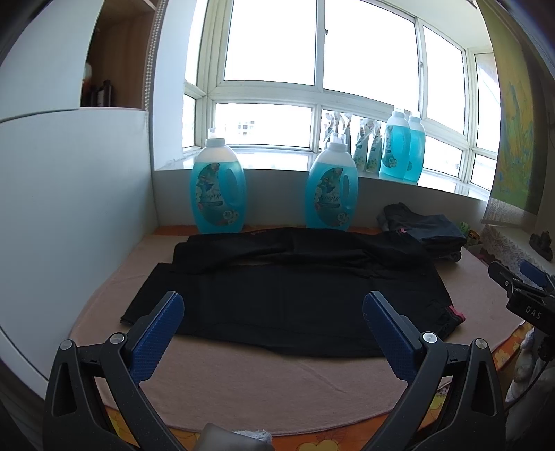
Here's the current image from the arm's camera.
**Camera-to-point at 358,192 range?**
0.680 m

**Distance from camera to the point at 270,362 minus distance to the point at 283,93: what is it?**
-0.902 m

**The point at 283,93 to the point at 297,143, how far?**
0.361 m

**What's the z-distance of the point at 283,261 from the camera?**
0.482 m

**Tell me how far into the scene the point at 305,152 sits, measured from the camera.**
1.286 m

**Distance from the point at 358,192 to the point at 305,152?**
0.716 m

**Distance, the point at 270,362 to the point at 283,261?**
0.254 m

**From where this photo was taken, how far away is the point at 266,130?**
1.318 m

